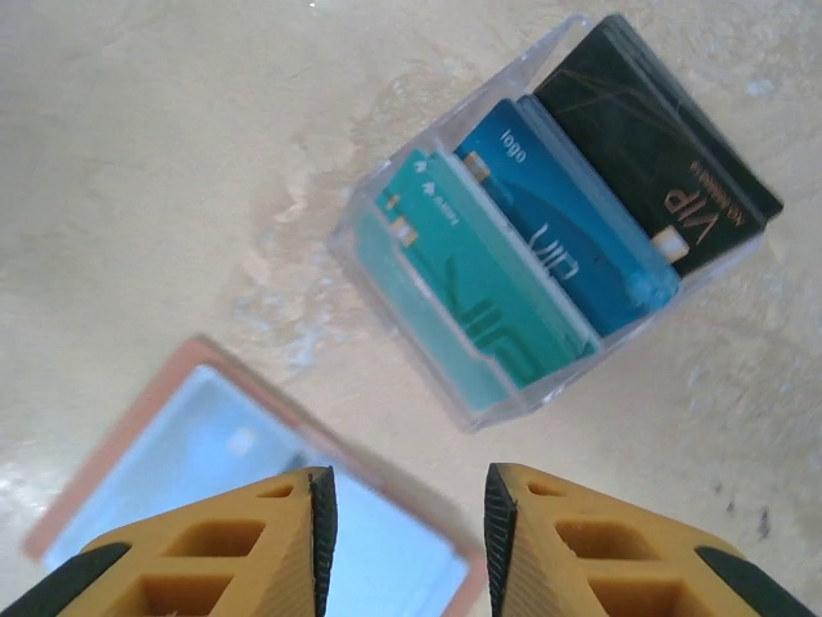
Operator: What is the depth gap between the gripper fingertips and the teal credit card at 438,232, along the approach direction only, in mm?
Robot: 108mm or so.
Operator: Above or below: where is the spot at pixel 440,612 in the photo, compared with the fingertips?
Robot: The spot at pixel 440,612 appears below the fingertips in the photo.
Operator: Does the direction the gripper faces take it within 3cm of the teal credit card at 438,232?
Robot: Yes.
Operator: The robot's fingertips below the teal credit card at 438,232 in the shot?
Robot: Yes.
